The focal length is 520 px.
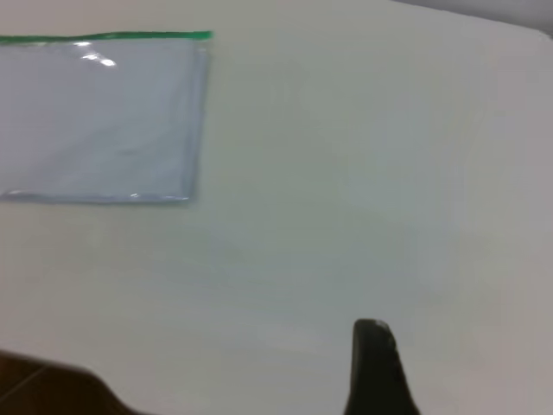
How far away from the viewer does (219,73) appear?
2.033 feet

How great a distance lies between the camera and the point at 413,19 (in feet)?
2.264

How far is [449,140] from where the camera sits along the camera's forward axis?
23.27 inches

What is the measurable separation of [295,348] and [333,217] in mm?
141

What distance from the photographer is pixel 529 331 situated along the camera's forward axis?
1.585ft

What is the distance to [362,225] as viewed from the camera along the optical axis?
0.528 metres

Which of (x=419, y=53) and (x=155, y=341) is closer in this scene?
(x=155, y=341)

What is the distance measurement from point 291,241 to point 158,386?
0.586 ft

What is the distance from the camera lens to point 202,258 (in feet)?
1.639

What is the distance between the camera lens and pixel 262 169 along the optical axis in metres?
0.556

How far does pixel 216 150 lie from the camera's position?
56.4 centimetres

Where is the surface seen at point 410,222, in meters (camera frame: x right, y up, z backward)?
(0.141, -0.011, -0.534)

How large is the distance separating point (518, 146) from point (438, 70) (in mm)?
134

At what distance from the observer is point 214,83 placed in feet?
2.009

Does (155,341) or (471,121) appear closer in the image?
(155,341)

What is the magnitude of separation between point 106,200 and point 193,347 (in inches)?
6.91

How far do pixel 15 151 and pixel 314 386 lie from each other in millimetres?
381

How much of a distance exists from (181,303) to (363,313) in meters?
0.165

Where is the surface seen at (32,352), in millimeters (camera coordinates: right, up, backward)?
(-202, -118, -447)

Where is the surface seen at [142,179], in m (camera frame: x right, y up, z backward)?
(-0.133, 0.033, -0.539)

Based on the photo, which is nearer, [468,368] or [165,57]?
[468,368]
